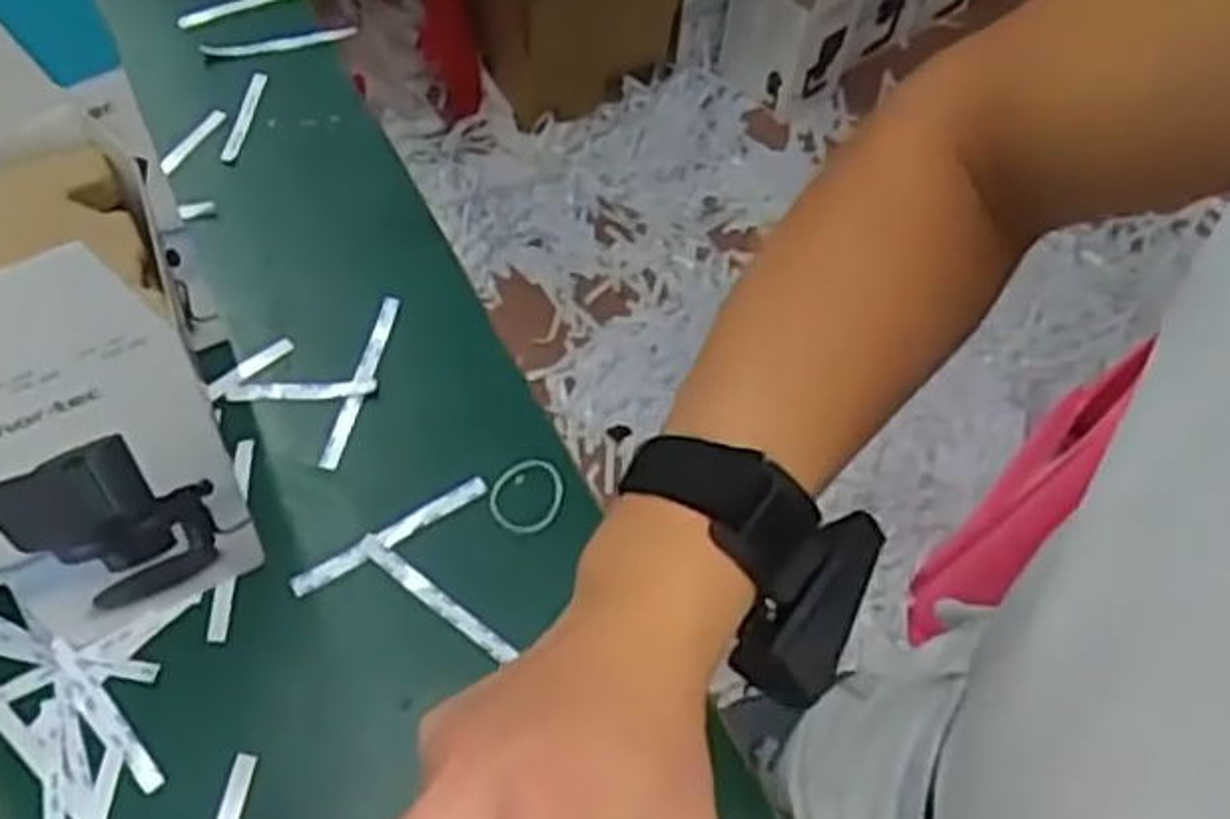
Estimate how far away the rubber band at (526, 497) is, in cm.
65.0
